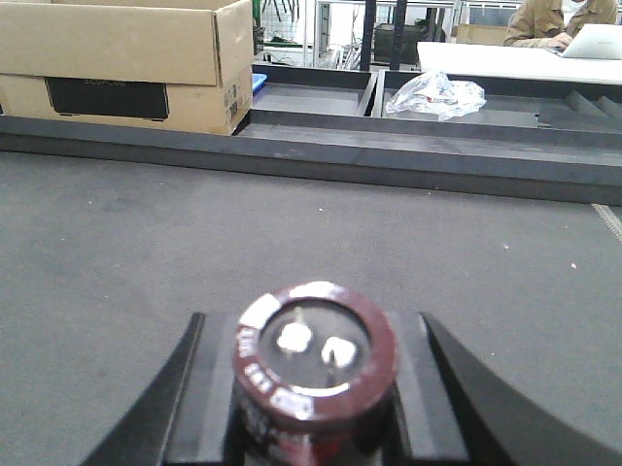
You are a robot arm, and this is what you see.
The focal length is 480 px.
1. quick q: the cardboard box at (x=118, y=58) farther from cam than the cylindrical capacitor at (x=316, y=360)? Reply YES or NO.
YES.
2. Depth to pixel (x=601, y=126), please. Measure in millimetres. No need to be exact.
Roughly 1436 mm.
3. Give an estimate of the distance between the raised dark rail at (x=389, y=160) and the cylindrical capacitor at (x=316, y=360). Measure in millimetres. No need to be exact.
Roughly 829 mm.
